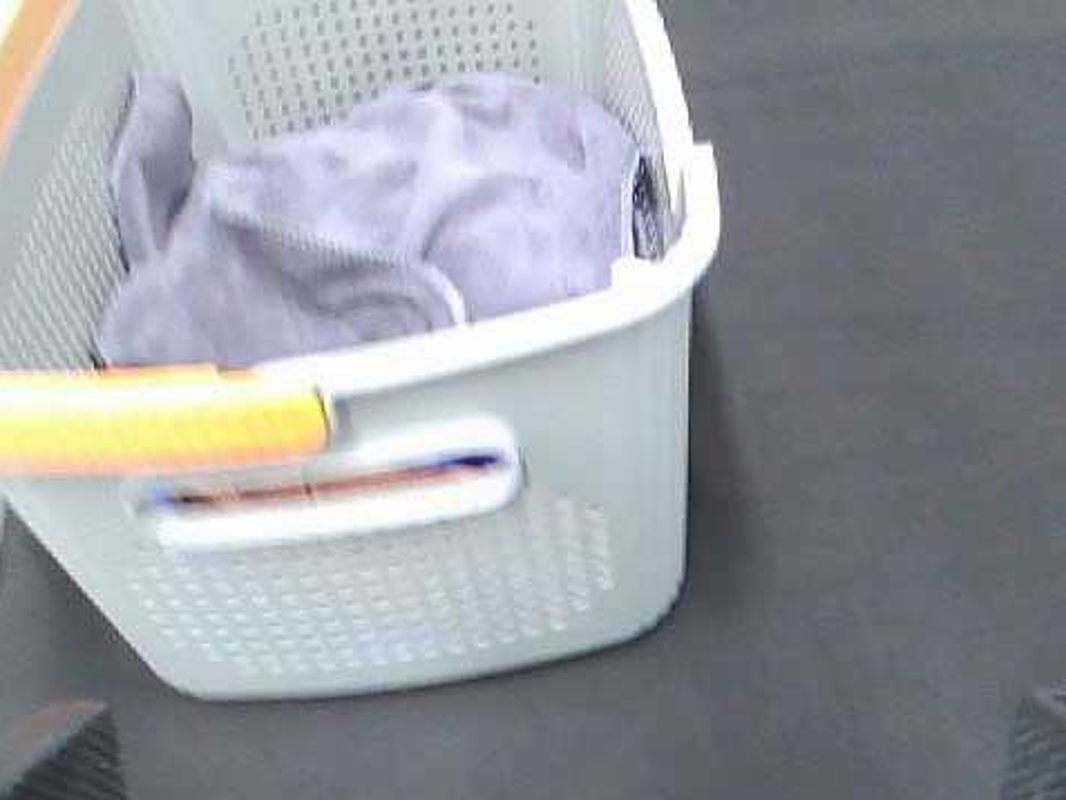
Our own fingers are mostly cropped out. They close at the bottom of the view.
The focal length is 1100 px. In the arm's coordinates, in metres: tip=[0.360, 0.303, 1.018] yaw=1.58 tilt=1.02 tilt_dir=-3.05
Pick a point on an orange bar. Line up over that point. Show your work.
Orange bar: pixel (110, 412)
Spot straight below the gripper: below the picture
Error right in the picture ≈ -0.135 m
Error up in the picture ≈ 0.151 m
Picture right, in the arm's axes = (cos(yaw), sin(yaw)) = (cos(1.58), sin(1.58)) = (-0.009, 1.000)
Picture up, in the arm's axes = (-sin(yaw), cos(yaw)) = (-1.000, -0.009)
Move = error right · picture right + error up · picture up = -0.135 · (-0.009, 1.000) + 0.151 · (-1.000, -0.009) = (-0.150, -0.136) m
Goal = tip + move = (0.360, 0.303) + (-0.150, -0.136) = (0.210, 0.167) m
Distance to move = √((-0.150)² + (-0.136)²) = 0.202 m
Lined up to begin with (within 0.02 m)? 0.202 ≥ 0.02, so no
